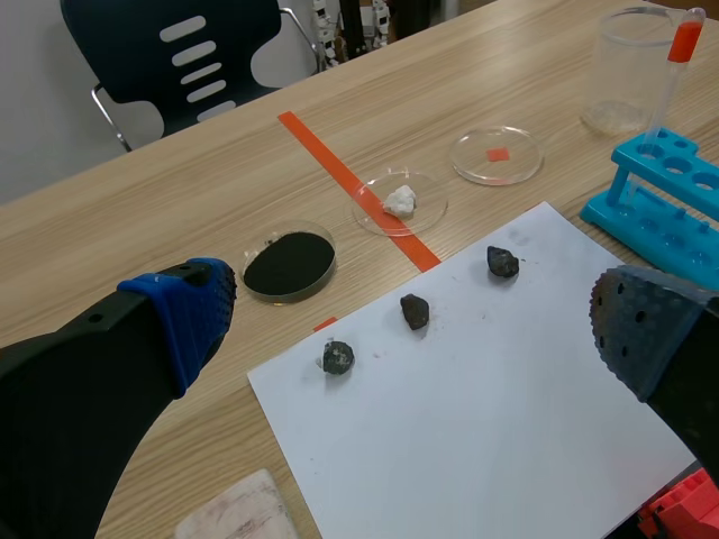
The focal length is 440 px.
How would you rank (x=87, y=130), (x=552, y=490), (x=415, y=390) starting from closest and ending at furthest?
(x=552, y=490), (x=415, y=390), (x=87, y=130)

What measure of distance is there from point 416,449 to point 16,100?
106.3cm

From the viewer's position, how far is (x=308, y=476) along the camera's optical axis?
0.28 m

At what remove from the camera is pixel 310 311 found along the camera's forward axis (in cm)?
36.3

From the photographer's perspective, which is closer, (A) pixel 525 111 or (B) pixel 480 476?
(B) pixel 480 476

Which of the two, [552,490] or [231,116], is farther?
[231,116]

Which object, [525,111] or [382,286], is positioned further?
[525,111]

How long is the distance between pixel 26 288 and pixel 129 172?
0.585ft

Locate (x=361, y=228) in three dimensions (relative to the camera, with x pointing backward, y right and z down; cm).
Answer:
(-41.6, -0.2, -4.6)

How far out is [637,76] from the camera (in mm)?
417

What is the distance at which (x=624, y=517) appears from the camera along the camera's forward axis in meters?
0.24

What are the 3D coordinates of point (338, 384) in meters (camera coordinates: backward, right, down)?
(-0.318, -0.018, 0.077)

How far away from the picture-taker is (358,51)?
1.24 m

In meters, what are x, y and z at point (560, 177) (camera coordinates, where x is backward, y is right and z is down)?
(-0.425, 0.190, -0.097)

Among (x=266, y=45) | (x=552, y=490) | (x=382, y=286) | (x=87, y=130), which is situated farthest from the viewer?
(x=266, y=45)

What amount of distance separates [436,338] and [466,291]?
0.05m

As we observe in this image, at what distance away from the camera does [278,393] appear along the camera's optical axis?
12.56 inches

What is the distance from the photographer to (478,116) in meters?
0.51

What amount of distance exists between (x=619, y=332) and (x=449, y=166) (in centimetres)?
38.3

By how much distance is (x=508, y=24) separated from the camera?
645mm

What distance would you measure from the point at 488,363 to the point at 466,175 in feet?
0.69

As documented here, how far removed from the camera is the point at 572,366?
0.997 feet

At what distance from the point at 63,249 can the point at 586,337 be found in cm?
49.6
